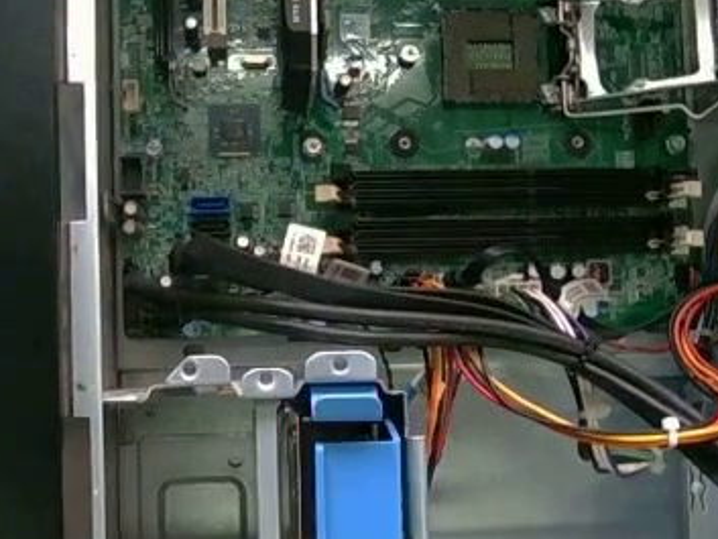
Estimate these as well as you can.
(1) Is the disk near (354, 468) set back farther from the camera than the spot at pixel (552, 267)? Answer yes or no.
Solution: no
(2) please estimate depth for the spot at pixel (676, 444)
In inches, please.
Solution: 10 in
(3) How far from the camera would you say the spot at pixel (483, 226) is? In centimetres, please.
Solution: 34 cm
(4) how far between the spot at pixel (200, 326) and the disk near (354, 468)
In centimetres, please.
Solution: 15 cm
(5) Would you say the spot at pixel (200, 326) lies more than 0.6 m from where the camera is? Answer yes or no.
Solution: no
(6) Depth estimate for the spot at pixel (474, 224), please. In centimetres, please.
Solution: 34 cm
